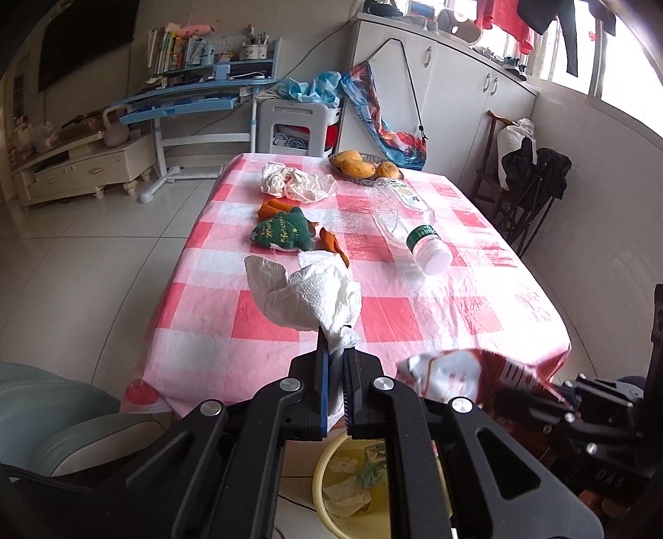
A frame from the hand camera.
Is the point at column 127, row 198 further away from the camera than the point at column 326, row 457? Write 1 for yes and 0 for no.
Answer: 1
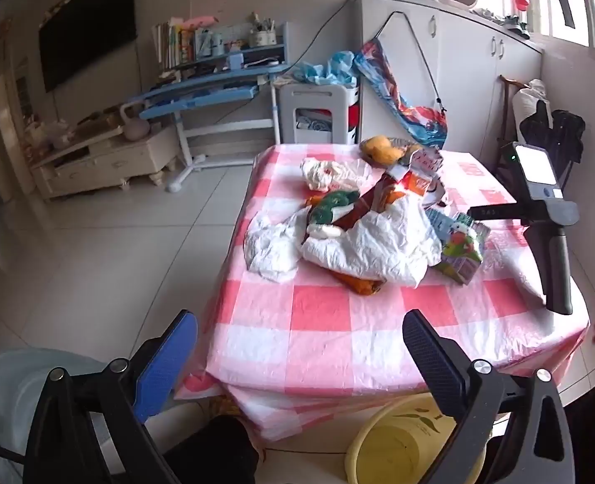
Is the point at column 357, row 133 further away from the camera than the point at column 483, row 189? Write 1 for yes and 0 for no.
Answer: 1
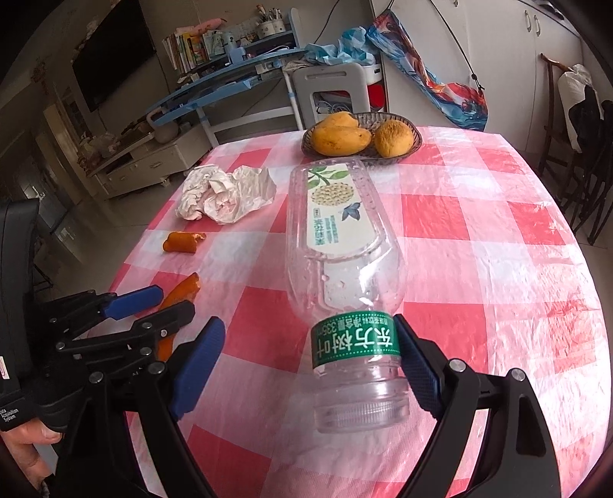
Is the point at column 205, row 131 further away from the camera than the point at column 307, row 413? Write 1 for yes and 0 for no.
Answer: 1
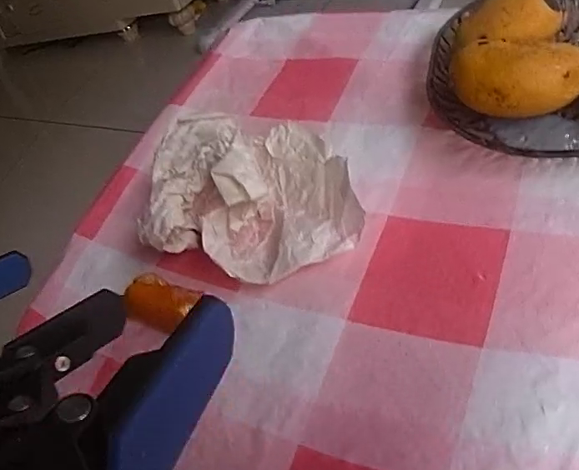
Is the point at column 426, row 33 further away from the camera than the point at column 312, row 261? Write 1 for yes and 0 for no.
Answer: 1
